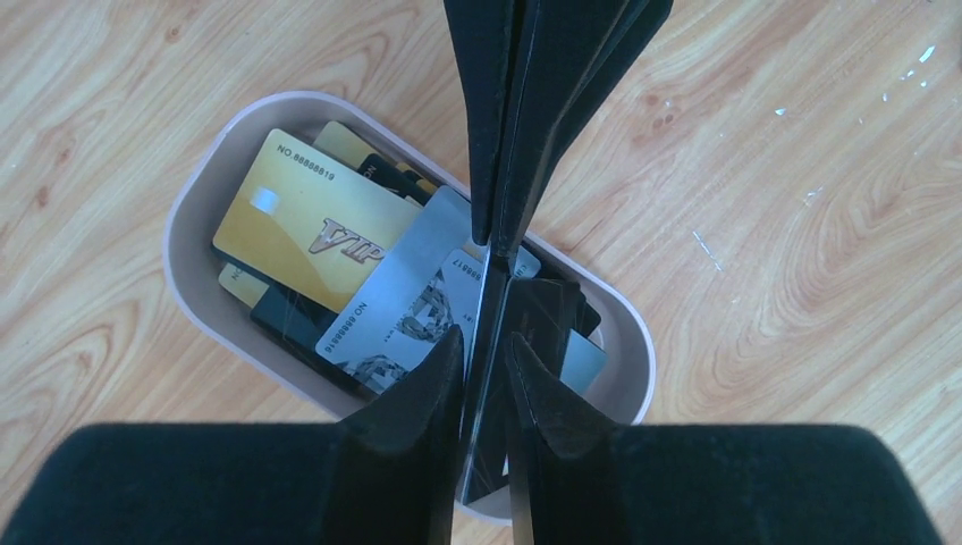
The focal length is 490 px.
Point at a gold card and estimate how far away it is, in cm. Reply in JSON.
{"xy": [315, 221], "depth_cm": 19.8}
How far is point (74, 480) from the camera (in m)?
0.032
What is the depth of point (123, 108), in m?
0.224
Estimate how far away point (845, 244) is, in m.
0.222
